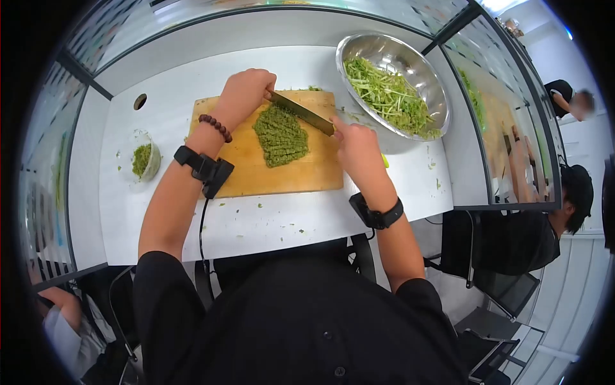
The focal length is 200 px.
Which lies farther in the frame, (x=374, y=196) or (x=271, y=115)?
(x=271, y=115)

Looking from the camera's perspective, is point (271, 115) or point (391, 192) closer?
point (391, 192)

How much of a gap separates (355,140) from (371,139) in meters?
0.030

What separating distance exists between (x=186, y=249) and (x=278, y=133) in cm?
30.5

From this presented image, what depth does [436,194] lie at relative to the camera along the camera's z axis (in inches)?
18.28

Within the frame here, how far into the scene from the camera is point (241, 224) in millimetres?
363

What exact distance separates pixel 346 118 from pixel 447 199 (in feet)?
1.183

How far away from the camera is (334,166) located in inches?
15.31

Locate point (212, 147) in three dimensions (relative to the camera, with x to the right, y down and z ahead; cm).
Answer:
(-15.3, -8.2, 24.7)

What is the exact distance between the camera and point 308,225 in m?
0.392

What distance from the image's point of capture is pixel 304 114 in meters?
0.361

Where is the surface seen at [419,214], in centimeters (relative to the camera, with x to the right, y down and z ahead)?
(26.1, 2.7, 46.3)

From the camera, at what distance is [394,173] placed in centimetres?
44.4

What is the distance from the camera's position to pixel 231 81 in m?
0.263

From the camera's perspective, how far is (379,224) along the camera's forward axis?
1.039 feet

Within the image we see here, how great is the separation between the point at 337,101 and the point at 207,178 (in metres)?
0.330

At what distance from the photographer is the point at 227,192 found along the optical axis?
34.6 cm

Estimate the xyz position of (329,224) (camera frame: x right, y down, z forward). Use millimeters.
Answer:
(23, 43, 401)

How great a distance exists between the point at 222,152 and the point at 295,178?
15.5 centimetres

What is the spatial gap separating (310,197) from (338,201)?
5.9 cm
